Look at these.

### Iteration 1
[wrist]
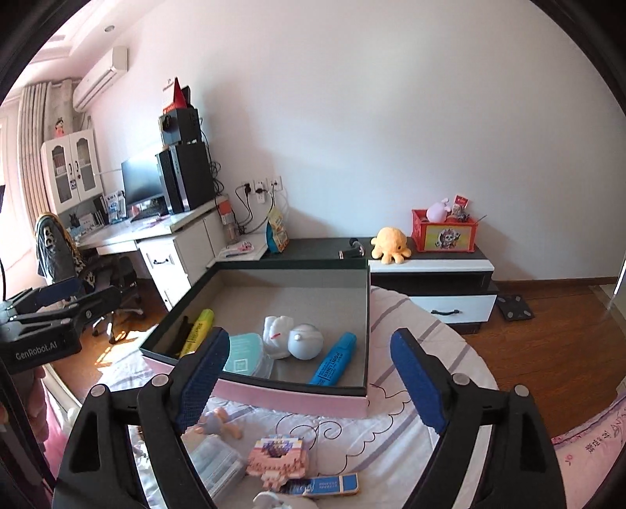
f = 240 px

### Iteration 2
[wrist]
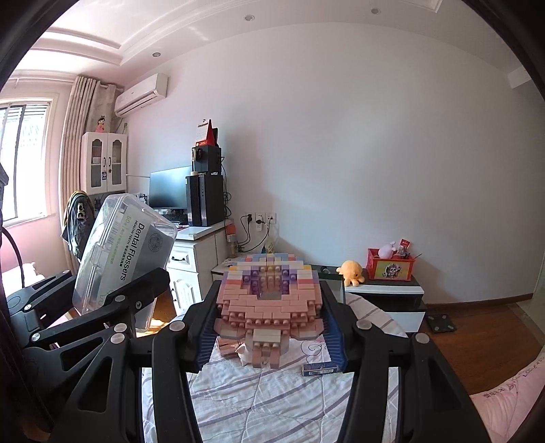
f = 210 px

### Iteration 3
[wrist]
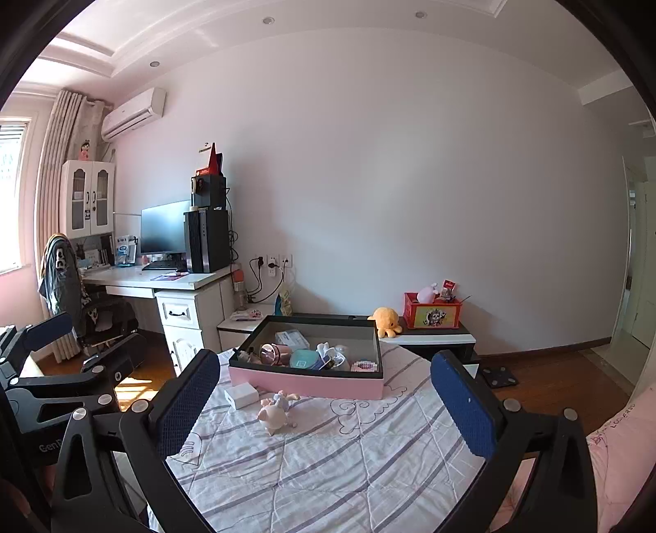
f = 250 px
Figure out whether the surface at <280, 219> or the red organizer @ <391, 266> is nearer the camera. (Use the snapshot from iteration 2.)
red organizer @ <391, 266>
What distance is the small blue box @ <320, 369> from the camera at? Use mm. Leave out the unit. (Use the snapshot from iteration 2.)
307
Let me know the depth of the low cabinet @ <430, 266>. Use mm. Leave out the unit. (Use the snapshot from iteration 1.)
1001
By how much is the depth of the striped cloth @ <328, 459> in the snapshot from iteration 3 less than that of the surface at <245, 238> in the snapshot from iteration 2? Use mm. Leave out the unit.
1449
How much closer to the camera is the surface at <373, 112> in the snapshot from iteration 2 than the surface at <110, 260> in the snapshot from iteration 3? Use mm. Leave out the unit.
568
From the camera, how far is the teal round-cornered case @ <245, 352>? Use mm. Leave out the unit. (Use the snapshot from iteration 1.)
259
